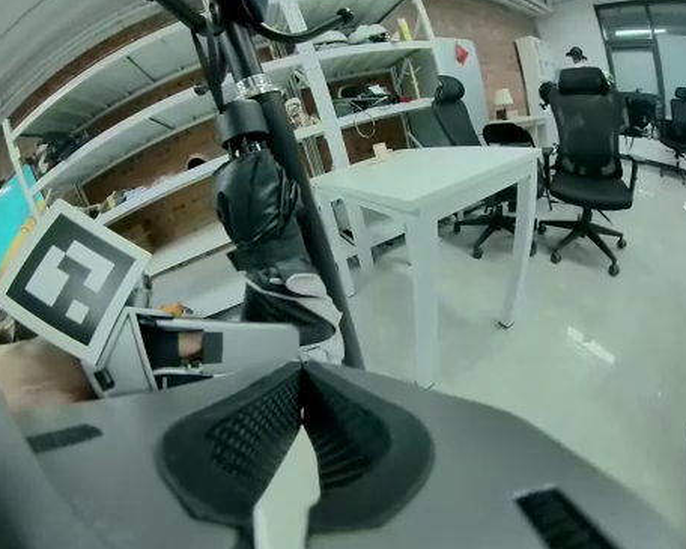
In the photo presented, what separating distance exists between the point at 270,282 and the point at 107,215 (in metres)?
1.504

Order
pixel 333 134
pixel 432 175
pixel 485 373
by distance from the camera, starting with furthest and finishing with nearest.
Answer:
pixel 333 134 → pixel 485 373 → pixel 432 175

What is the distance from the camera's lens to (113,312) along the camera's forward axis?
7.8 cm

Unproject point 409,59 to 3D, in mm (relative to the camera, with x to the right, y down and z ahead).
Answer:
(572, -1596, 1289)

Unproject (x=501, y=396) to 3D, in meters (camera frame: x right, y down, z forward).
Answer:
(0.603, 0.459, 0.740)

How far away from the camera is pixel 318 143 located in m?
1.697

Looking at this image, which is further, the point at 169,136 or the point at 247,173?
the point at 169,136

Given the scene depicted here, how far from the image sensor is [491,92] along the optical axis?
7.327ft

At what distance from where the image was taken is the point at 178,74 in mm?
1030

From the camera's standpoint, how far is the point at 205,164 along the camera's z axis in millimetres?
999

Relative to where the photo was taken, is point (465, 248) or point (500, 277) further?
point (465, 248)

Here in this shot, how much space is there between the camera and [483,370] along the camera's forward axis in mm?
848

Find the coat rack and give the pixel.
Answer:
(328, 285)

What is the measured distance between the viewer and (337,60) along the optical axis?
1091 millimetres

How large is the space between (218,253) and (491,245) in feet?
7.247

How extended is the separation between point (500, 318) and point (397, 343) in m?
0.497

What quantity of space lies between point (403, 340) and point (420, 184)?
778 millimetres

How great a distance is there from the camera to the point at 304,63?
95.2 centimetres
